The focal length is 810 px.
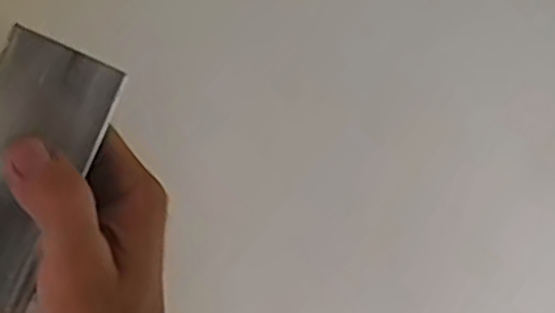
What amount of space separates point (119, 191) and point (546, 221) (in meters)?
0.851

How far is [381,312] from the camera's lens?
1.127 meters

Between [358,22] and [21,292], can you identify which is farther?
[358,22]

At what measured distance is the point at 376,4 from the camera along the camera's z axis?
59.1 cm

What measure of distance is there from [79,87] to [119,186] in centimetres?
4.6

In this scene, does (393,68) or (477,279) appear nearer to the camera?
(393,68)

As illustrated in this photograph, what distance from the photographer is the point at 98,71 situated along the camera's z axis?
33.6cm

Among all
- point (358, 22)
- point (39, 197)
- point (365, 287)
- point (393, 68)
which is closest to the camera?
point (39, 197)

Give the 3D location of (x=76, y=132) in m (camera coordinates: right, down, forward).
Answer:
(-0.083, -0.010, 0.332)

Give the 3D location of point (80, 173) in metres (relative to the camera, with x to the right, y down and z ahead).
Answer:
(-0.082, 0.007, 0.332)

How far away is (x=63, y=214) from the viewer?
1.046 ft

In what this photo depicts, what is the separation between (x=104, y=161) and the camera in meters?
0.341

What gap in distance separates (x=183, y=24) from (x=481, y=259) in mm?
615

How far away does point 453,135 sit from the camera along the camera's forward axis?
0.857 m

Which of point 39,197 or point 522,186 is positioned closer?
point 39,197

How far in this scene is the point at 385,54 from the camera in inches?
25.83

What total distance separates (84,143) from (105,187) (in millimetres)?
22

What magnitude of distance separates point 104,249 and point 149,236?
2.8 centimetres

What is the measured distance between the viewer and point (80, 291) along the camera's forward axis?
0.325 metres

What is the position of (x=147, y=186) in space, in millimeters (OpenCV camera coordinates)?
(-58, 13, 358)

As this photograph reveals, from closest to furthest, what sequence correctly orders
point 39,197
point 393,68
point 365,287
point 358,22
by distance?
point 39,197
point 358,22
point 393,68
point 365,287

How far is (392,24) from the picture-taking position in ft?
2.016
